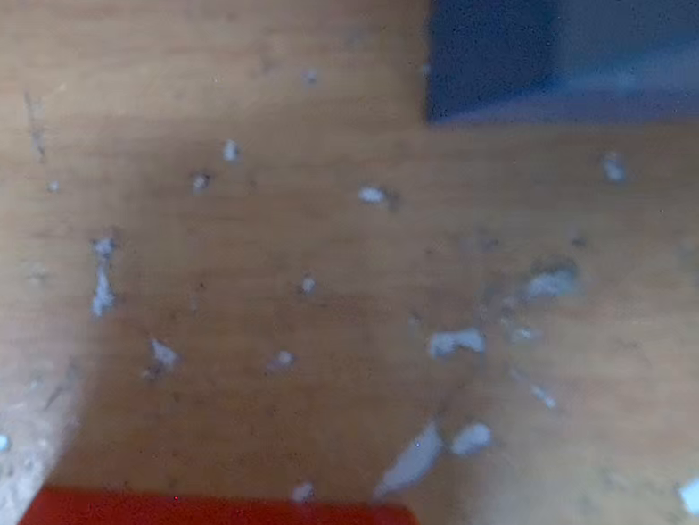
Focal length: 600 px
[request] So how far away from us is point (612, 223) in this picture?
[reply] 10.3 centimeters
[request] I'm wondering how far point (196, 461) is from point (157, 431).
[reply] 0.8 centimeters
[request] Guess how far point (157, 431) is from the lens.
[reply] 9.4 centimeters
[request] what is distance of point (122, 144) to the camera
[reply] 8.8 centimeters
